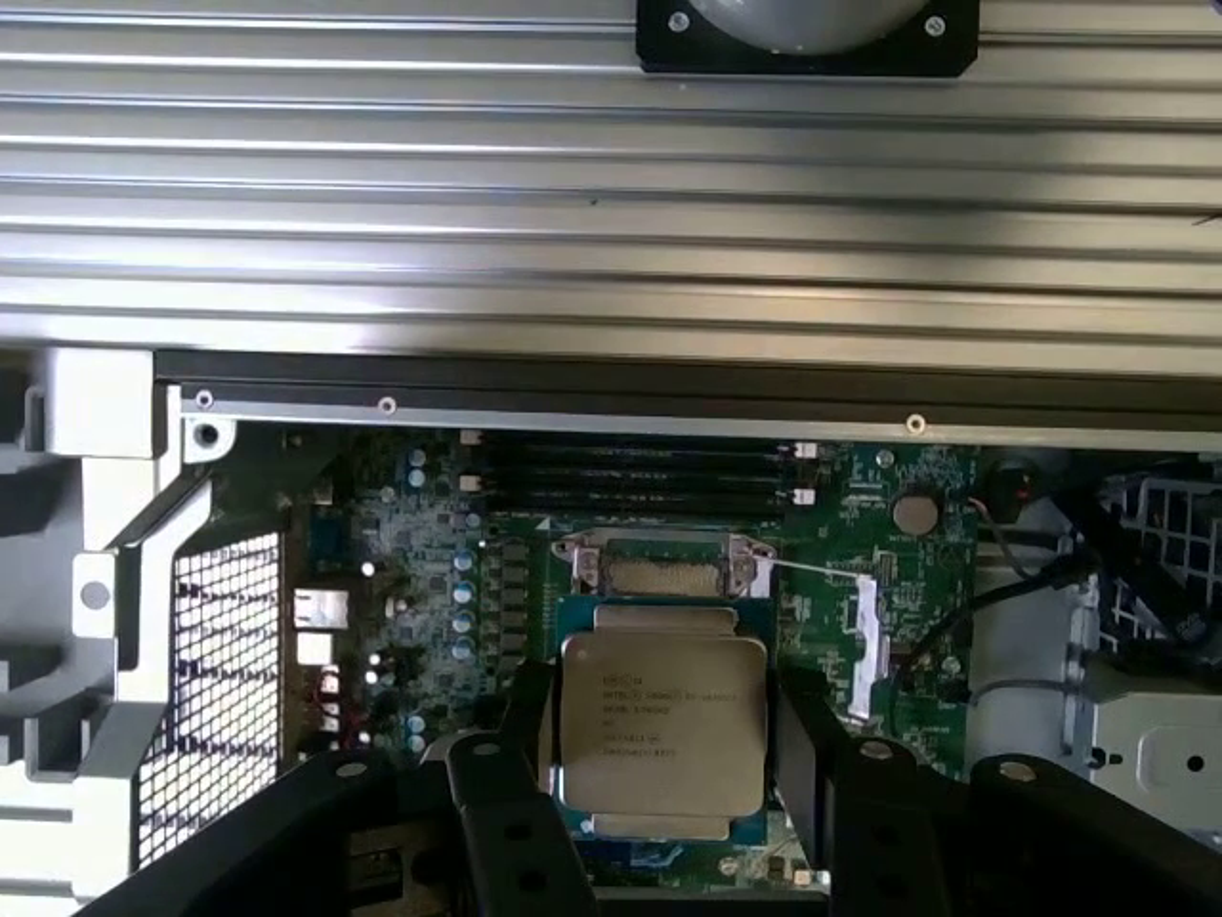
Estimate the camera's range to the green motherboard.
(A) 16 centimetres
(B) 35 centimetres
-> (B) 35 centimetres
